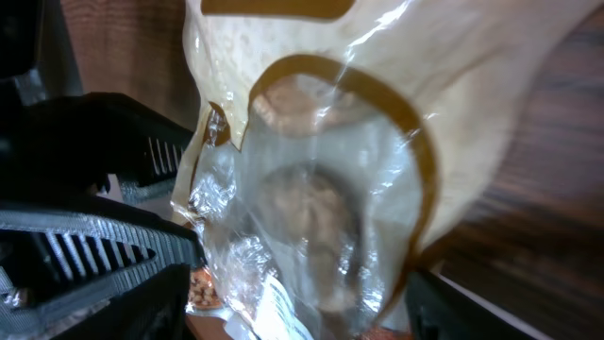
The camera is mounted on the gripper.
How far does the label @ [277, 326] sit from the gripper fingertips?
~0.042 m.

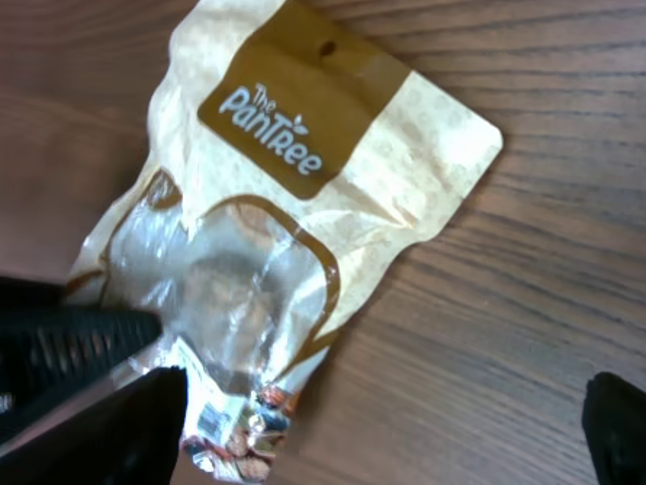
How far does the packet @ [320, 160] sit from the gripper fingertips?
~0.124 m.

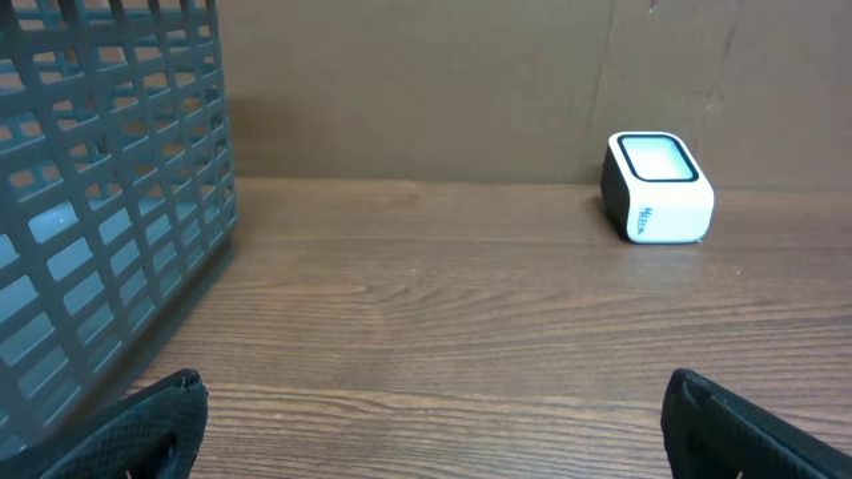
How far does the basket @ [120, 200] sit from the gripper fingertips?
~0.255 m.

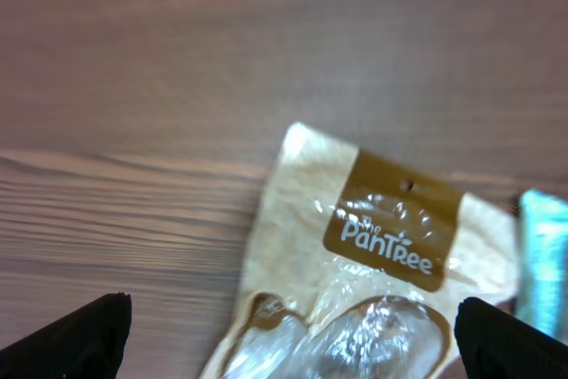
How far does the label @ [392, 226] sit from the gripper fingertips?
~0.117 m.

